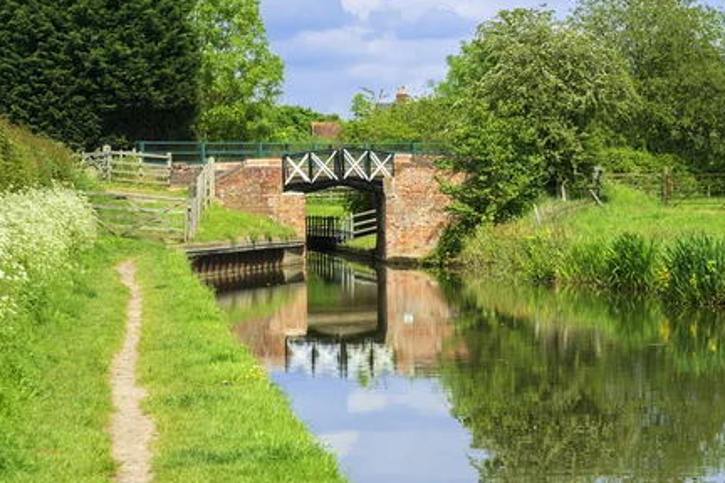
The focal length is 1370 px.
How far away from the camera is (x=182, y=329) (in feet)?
65.9

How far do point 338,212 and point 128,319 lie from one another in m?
51.4

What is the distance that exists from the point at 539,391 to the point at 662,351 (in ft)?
14.5

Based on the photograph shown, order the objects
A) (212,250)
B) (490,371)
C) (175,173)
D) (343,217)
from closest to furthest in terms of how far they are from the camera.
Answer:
(490,371)
(212,250)
(175,173)
(343,217)

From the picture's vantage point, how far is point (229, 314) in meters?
30.3

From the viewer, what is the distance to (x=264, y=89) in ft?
224

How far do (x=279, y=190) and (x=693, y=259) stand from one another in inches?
828

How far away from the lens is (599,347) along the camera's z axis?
931 inches

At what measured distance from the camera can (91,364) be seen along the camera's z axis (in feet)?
53.7

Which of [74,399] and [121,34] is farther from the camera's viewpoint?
[121,34]

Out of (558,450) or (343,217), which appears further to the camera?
(343,217)

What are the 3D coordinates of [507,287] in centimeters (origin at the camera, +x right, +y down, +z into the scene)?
(388, 123, 3653)

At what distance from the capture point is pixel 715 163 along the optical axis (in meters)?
58.7

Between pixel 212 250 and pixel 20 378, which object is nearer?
pixel 20 378

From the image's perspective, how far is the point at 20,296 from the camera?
17.5 metres

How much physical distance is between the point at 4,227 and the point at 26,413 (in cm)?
688

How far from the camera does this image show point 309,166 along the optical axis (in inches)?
1905

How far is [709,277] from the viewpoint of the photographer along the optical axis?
2922 centimetres

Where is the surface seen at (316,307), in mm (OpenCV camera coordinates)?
(-1126, 1618, 33476)

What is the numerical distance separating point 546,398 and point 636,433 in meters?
2.71

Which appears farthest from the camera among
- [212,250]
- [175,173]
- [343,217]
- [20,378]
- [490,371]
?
[343,217]

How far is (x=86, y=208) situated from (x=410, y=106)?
4456cm

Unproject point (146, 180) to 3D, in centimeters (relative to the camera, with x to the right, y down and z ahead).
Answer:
(-782, -222, 4998)
